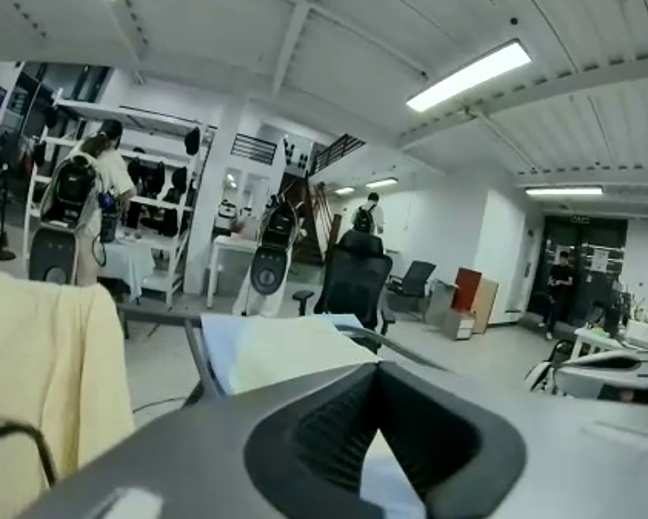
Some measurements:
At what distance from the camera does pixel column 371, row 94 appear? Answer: Maybe 96.7 inches.
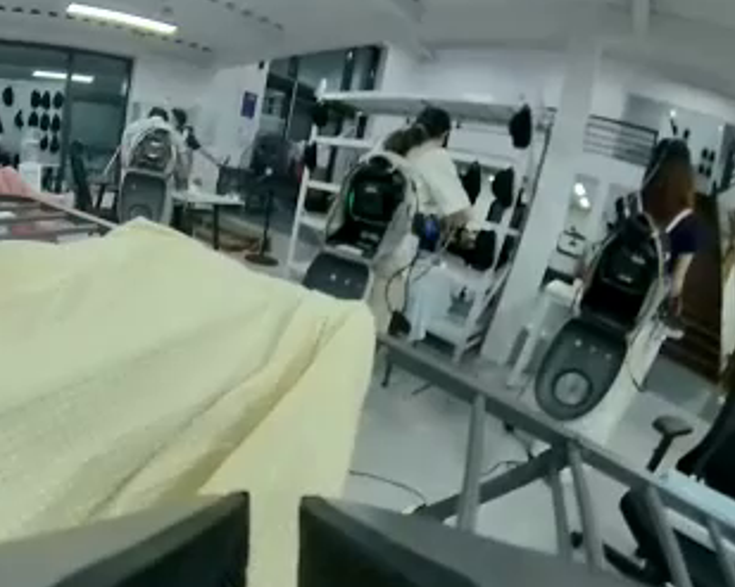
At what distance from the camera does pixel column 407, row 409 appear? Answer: Maybe 75.1 inches.
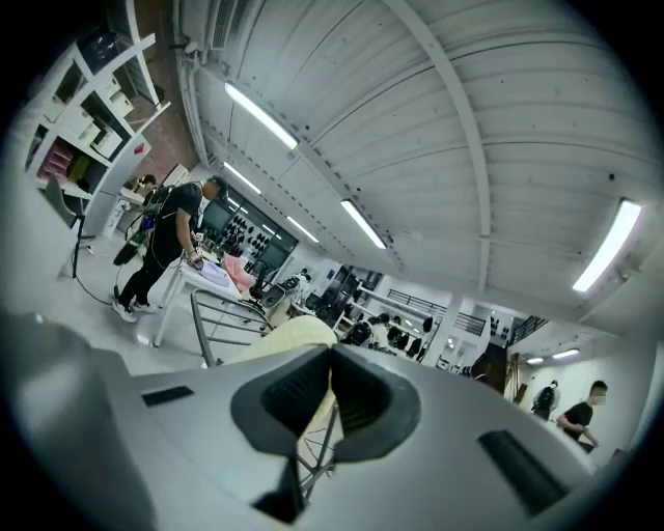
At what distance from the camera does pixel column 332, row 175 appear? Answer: Maybe 87.5 inches.
